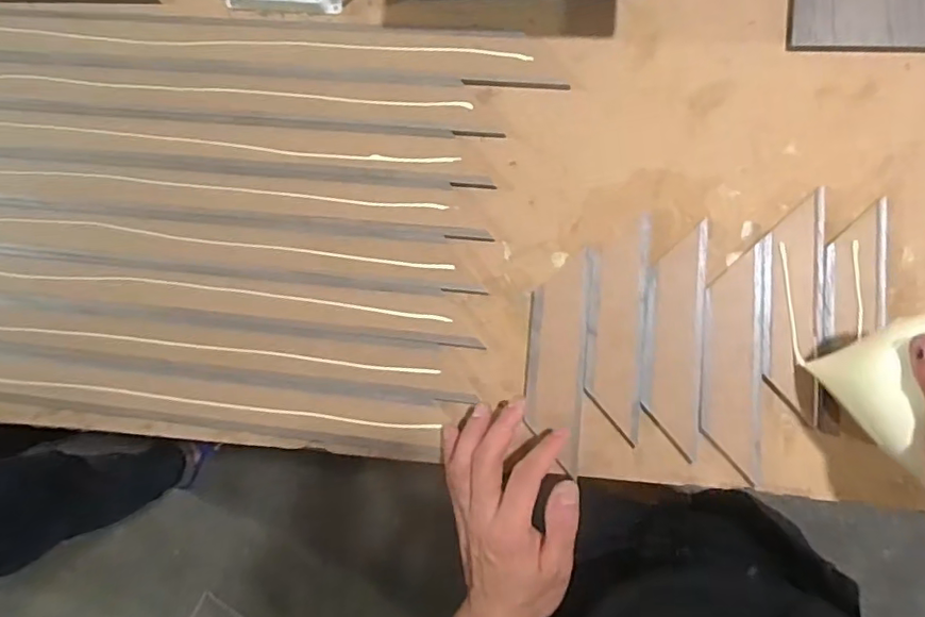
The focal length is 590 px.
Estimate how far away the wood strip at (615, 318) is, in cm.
48.5
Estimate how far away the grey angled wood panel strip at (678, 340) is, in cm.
48.0
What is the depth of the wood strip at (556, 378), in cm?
48.3
